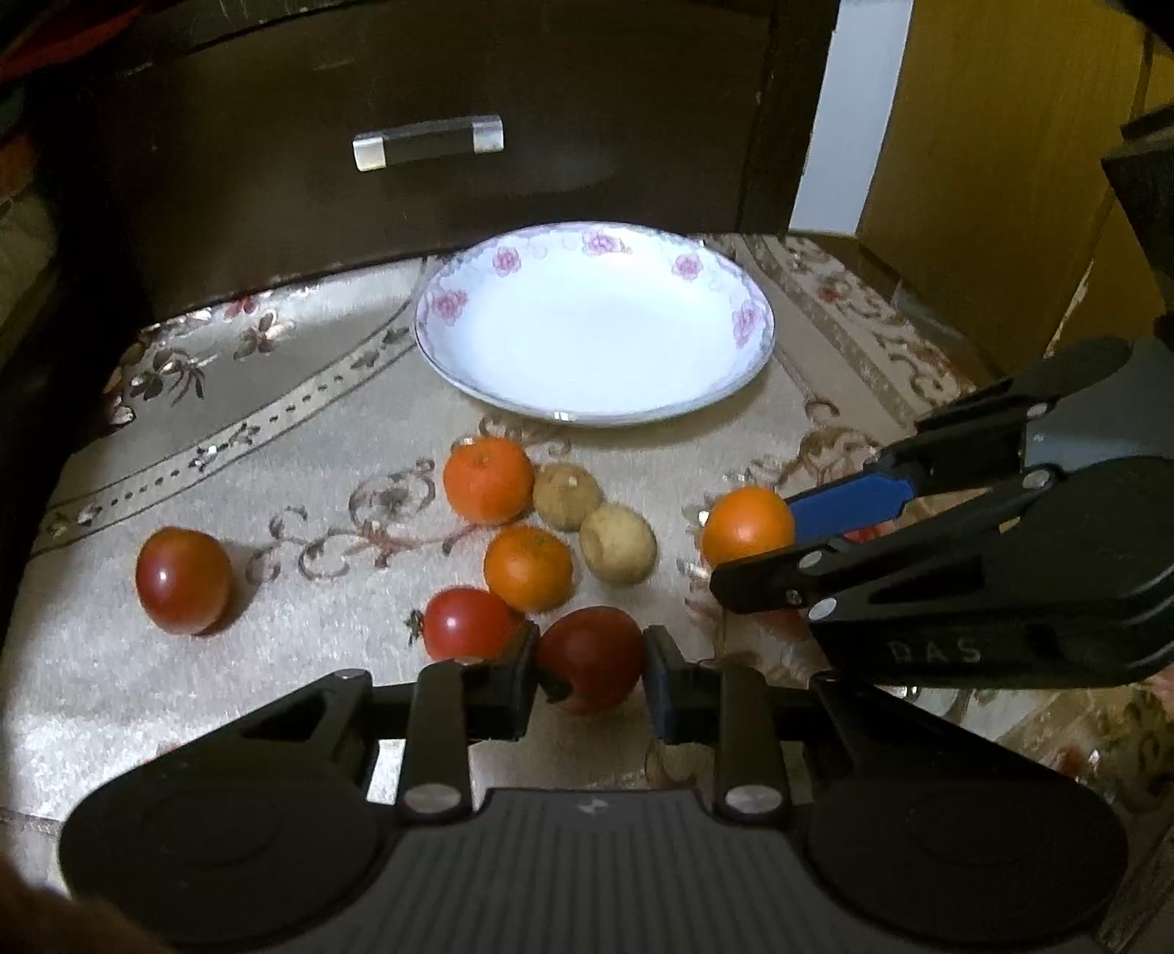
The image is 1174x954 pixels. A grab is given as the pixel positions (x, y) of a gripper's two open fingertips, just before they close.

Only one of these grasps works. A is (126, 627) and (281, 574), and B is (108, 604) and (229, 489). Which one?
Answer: A

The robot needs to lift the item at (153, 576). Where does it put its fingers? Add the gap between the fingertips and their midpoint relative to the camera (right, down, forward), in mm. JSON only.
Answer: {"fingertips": [[151, 655], [250, 540]], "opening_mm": 64, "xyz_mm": [-152, 34, 171]}

